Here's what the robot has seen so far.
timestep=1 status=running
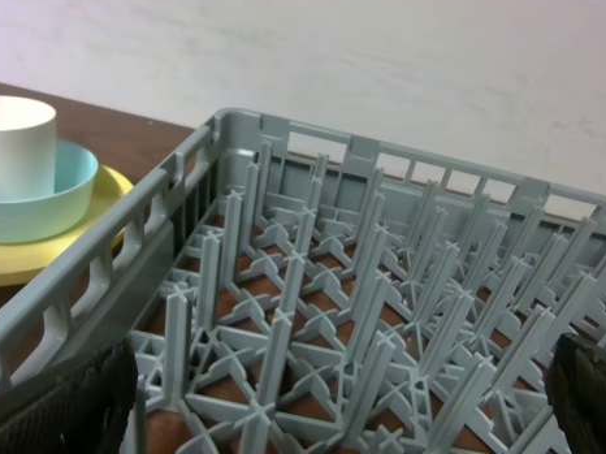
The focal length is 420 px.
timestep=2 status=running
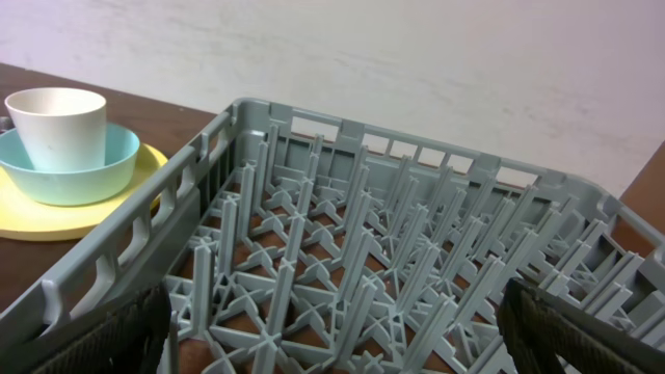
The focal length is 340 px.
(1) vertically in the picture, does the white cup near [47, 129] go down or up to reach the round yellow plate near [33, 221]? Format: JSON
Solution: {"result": "down"}
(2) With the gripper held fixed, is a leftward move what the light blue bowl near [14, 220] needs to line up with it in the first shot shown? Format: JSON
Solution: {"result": false}
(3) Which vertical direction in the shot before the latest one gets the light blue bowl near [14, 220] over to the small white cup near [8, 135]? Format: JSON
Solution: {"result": "up"}
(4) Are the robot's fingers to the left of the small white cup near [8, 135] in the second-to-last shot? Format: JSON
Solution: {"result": false}
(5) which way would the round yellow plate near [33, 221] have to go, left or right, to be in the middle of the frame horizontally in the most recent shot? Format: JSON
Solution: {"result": "right"}
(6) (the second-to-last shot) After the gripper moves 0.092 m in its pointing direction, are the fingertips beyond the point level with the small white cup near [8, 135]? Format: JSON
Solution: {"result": false}
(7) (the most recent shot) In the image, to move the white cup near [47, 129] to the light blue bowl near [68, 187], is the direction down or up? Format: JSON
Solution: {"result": "down"}
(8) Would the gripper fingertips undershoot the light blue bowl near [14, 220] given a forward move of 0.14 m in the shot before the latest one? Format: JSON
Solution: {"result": true}
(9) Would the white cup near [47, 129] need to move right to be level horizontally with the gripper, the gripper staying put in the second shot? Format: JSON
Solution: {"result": true}
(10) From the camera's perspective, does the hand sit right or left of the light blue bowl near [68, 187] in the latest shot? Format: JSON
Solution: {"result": "right"}
